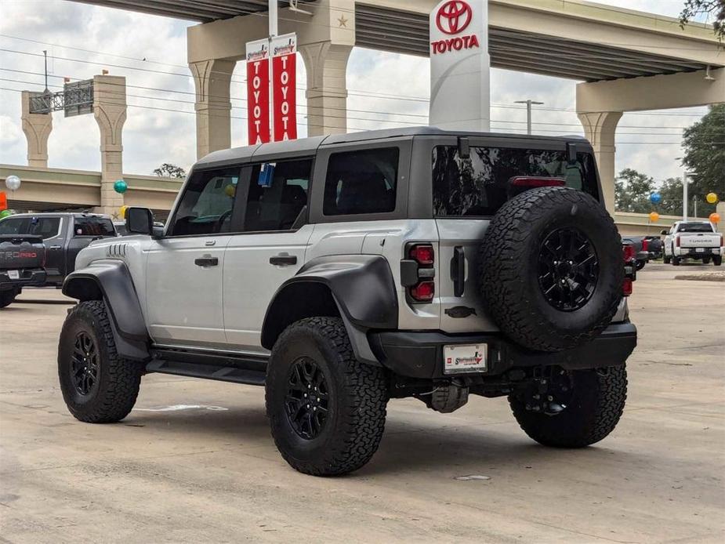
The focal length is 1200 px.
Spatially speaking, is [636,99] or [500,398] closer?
[500,398]

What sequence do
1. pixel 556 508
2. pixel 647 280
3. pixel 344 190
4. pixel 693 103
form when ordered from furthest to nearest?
1. pixel 693 103
2. pixel 647 280
3. pixel 344 190
4. pixel 556 508

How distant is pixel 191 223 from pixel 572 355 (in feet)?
10.4

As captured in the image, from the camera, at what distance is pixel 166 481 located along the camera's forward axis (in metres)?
7.05

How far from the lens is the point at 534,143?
25.5ft

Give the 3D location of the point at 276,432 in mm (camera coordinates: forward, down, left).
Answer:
(7496, 1001, 539)

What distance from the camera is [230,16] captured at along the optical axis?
5613 centimetres

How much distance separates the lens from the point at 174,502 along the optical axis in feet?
21.3

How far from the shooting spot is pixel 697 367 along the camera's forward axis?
44.3ft

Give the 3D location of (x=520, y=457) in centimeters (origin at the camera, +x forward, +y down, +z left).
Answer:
(798, 123, -105)

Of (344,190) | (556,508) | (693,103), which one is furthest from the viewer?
(693,103)

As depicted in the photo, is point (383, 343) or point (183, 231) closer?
point (383, 343)

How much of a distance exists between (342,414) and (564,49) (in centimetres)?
6488

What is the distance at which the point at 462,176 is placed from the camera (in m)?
7.37

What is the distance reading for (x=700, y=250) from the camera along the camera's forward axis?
5288cm

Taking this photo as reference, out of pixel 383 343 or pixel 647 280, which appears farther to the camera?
pixel 647 280

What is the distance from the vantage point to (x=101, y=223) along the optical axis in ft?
91.1

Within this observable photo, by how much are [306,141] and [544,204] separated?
1901mm

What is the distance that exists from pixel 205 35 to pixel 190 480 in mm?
52568

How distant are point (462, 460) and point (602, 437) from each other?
1.04m

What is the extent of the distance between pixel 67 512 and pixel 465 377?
7.95 ft

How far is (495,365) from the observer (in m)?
7.12

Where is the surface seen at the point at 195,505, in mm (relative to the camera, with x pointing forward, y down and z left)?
(6402, 1248, 891)
